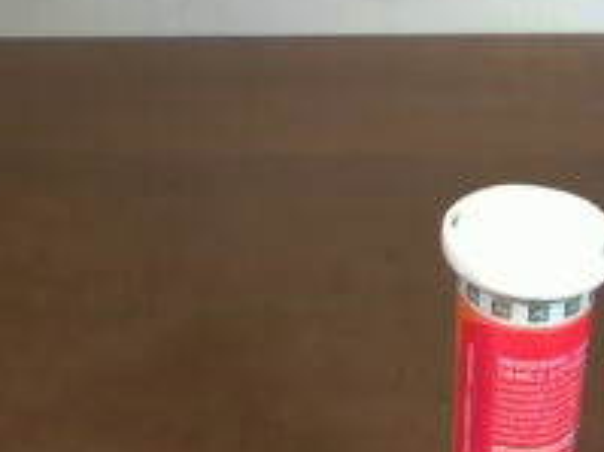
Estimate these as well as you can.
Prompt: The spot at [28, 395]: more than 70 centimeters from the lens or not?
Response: no

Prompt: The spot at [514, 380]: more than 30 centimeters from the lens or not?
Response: no

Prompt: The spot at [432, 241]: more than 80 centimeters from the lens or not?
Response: no

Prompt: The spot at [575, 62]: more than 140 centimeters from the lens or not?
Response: no

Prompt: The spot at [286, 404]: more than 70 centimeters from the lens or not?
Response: no

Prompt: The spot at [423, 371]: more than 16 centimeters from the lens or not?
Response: yes

